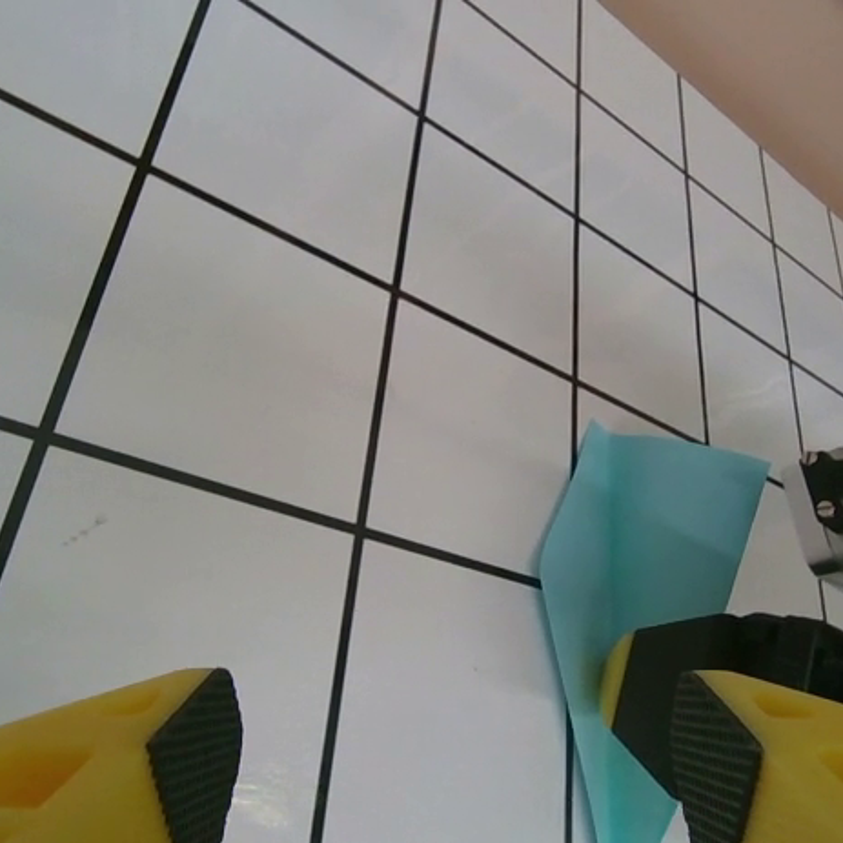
> How distant is the plane at (641, 547) from the gripper fingertips? Give it in centimeters. Number only.
22.8
